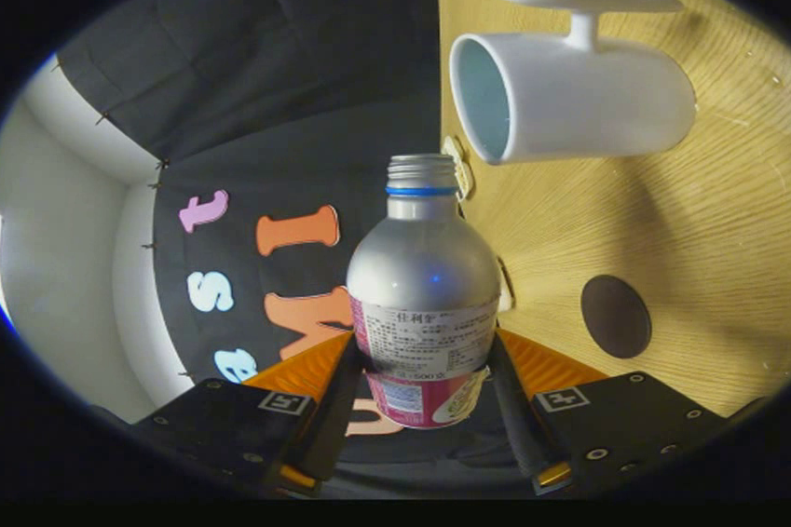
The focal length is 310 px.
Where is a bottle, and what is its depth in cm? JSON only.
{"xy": [421, 278], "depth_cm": 9.9}
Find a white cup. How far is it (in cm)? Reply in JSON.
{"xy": [582, 72], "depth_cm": 8.2}
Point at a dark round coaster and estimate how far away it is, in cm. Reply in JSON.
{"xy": [616, 316], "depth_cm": 20.9}
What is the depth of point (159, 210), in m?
1.026
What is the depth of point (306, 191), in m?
0.984
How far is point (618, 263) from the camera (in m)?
0.198
